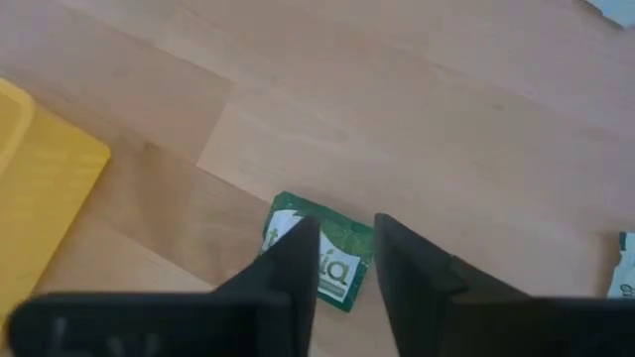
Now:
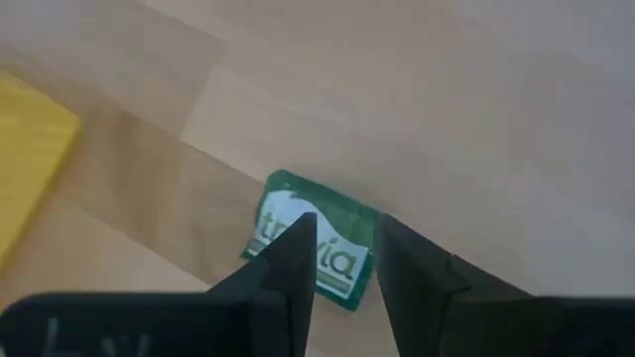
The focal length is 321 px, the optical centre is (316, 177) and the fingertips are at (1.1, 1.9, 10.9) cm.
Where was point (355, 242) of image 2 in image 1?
[349, 253]
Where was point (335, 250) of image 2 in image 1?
[332, 260]
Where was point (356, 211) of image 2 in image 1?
[349, 227]
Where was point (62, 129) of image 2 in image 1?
[96, 159]
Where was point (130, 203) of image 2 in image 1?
[152, 220]
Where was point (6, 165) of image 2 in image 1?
[47, 189]
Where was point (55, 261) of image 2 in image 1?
[86, 269]
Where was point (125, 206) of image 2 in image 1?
[147, 223]
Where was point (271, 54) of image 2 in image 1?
[274, 93]
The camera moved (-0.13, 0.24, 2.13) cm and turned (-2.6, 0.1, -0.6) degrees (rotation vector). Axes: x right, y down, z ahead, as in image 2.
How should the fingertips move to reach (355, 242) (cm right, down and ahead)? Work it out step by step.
Same point in image 1: (349, 253)
Lens distortion: small, but there's too little parallax to triangulate reliably
Depth ≈ 11.5 cm
Right of the camera = (x − centre x) × depth ÷ focal length = (355 − 316) × 11.5 ÷ 321 = 1.4 cm
Down from the camera = (y − centre y) × depth ÷ focal length = (242 − 177) × 11.5 ÷ 321 = 2.3 cm
Offset = (right, down, depth) − fingertips = (1.4, 2.3, 11.5) − (1.1, 1.9, 10.9) = (0.3, 0.4, 0.6) cm
If I closed now, would that point be between the fingertips? yes
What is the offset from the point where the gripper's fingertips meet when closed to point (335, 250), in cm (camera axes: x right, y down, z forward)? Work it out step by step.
Same point in image 1: (332, 260)
Lens distortion: small
With the camera's turn undone = (332, 260) rotated by (2.6, -0.1, 0.6) degrees = (330, 245)
Parallax in x = 330 − 335 = -5 px, too small to triangulate
Depth ≈ 11.5 cm
Right of the camera = (x − centre x) × depth ÷ focal length = (335 − 316) × 11.5 ÷ 321 = 0.7 cm
Down from the camera = (y − centre y) × depth ÷ focal length = (250 − 177) × 11.5 ÷ 321 = 2.6 cm
Offset = (right, down, depth) − fingertips = (0.7, 2.6, 11.5) − (1.1, 1.9, 10.9) = (-0.4, 0.7, 0.6) cm
If I closed now, would that point be between the fingertips? yes
